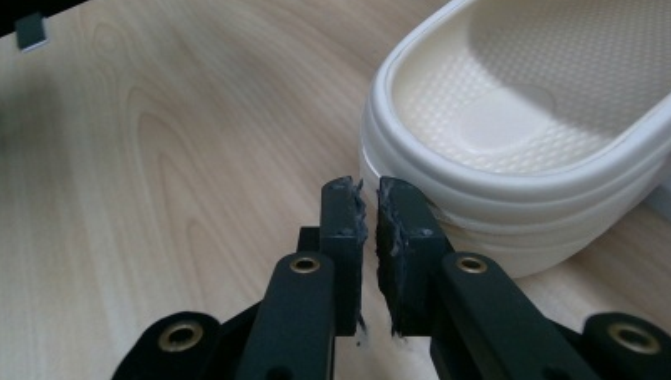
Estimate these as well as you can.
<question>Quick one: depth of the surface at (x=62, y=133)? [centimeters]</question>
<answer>21.8 cm</answer>
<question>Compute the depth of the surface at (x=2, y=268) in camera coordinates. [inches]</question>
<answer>6.7 in</answer>
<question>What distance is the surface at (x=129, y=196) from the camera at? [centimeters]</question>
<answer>18.3 cm</answer>
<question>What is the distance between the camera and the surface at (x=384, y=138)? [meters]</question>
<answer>0.089 m</answer>
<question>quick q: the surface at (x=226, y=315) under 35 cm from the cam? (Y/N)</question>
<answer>Y</answer>
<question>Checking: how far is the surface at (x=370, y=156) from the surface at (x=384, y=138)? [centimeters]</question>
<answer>1.0 cm</answer>
